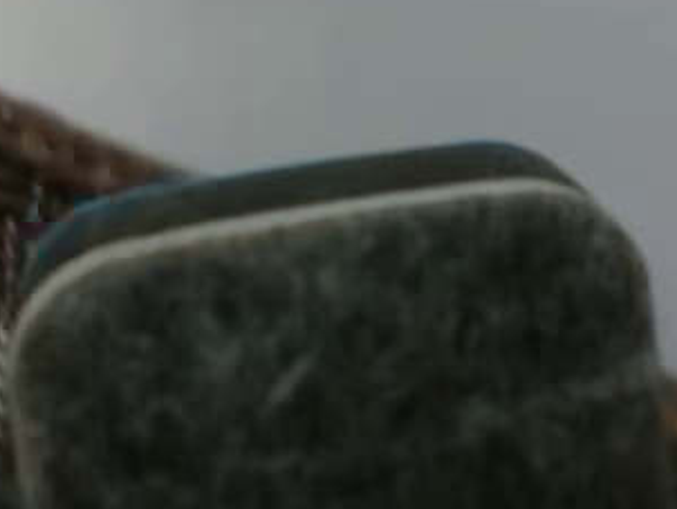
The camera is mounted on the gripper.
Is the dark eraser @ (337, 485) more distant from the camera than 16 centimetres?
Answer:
no
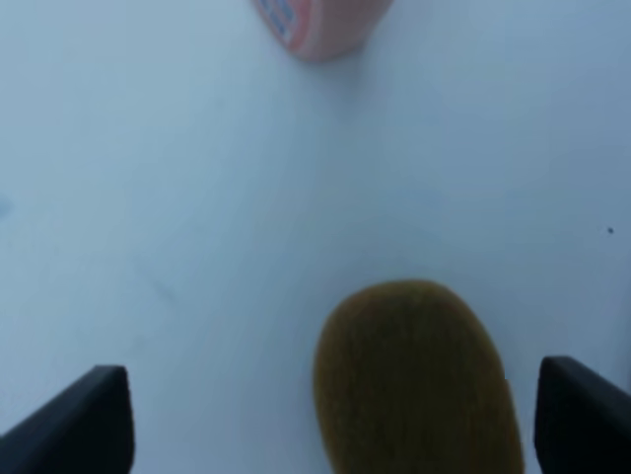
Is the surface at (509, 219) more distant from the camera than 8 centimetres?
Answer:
yes
